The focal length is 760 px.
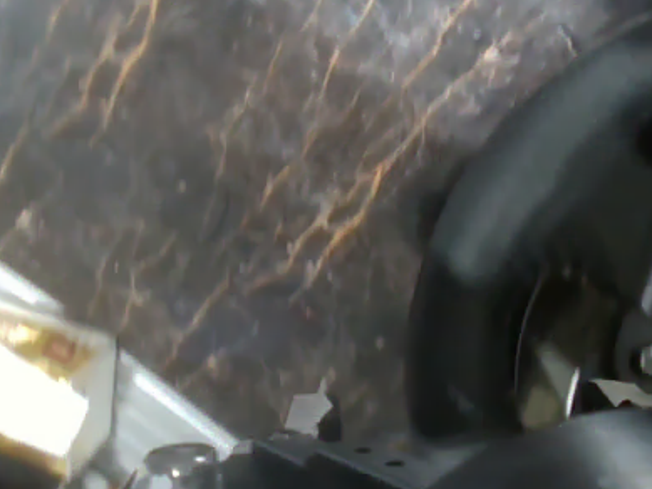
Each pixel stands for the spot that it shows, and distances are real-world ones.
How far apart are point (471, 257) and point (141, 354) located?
31.1cm

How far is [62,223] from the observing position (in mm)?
464

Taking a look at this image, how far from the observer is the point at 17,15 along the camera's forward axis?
1.346 ft

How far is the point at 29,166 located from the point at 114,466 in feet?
0.753

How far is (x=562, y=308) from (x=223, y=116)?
0.737 feet

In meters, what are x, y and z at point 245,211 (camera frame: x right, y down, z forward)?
(-0.045, -0.018, 0.428)

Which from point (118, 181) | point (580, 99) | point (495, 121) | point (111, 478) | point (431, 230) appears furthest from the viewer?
point (111, 478)

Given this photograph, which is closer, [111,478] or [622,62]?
[622,62]

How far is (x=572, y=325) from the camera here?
24.7 cm

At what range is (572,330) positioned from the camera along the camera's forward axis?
0.811ft

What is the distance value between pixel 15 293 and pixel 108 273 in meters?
0.074

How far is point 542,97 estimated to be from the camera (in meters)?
0.243

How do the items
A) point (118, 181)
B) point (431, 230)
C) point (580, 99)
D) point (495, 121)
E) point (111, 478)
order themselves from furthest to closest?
point (111, 478), point (118, 181), point (431, 230), point (495, 121), point (580, 99)

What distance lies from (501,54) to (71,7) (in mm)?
225

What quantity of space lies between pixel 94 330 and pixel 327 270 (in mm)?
166

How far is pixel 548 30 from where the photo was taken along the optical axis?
344 mm

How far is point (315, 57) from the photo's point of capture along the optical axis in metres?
0.377

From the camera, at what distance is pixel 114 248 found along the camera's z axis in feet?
1.515

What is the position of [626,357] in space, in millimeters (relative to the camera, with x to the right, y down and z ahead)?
(92, 35, 233)

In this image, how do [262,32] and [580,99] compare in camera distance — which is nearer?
[580,99]

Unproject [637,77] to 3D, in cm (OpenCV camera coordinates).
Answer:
(9.8, -5.2, 23.8)

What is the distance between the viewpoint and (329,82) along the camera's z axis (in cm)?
38.1

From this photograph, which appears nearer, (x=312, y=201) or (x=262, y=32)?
(x=262, y=32)
